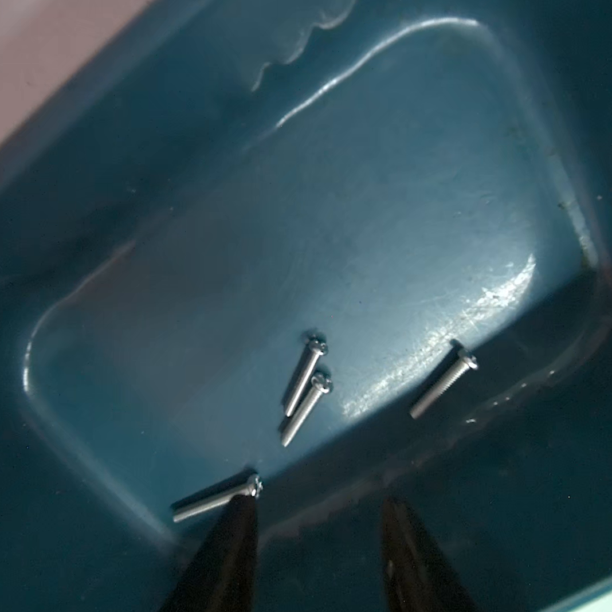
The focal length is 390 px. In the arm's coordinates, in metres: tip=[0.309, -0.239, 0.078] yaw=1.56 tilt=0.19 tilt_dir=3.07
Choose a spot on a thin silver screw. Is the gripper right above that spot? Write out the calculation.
Thin silver screw: at (465, 362)
Where the gripper would land: (313, 389)
Gap right in the image ~ 0.061 m
Gap up in the image ~ 0.011 m
Image right, in the arm's axes = (cos(yaw), sin(yaw)) = (cos(1.56), sin(1.56)) = (0.011, 1.000)
Image up, in the arm's axes = (-sin(yaw), cos(yaw)) = (-1.000, 0.011)
Move = gap right * image right + gap up * image up = 0.061 * (0.011, 1.000) + 0.011 * (-1.000, 0.011) = (-0.010, 0.061) m
Goal = tip + move = (0.309, -0.239) + (-0.010, 0.061) = (0.299, -0.178) m
Distance to move = sqrt((-0.010)**2 + 0.061**2) = 0.062 m
Lined up (within 0.02 m)? 0.062 >= 0.02, so no
